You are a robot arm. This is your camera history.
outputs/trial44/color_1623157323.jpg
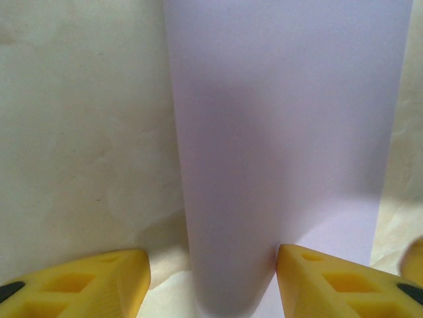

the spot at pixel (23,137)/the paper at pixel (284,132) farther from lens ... the paper at pixel (284,132)
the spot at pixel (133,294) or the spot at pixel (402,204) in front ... the spot at pixel (133,294)
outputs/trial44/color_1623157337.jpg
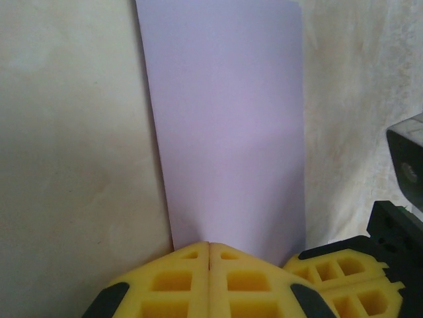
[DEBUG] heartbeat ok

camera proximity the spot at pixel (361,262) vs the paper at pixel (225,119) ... the paper at pixel (225,119)
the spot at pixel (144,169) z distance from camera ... 7.8 cm
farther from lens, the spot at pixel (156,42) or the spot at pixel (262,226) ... the spot at pixel (262,226)
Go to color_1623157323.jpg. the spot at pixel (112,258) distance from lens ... 7.8 cm
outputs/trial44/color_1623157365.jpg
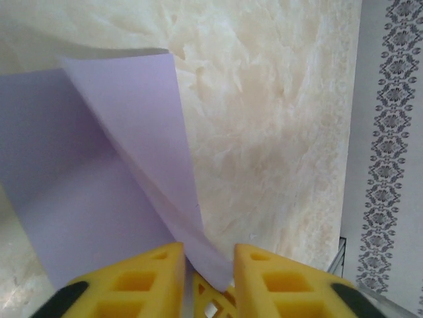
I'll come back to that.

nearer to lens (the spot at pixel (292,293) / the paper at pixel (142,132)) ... the spot at pixel (292,293)
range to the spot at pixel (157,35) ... 14.4 cm
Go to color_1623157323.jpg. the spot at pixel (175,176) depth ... 7.8 cm
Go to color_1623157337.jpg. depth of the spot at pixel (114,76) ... 6.8 cm
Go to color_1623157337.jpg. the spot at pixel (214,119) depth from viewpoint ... 9.7 cm
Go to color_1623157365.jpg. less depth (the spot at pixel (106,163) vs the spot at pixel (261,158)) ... the spot at pixel (106,163)
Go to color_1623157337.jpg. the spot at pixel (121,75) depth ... 7.0 cm
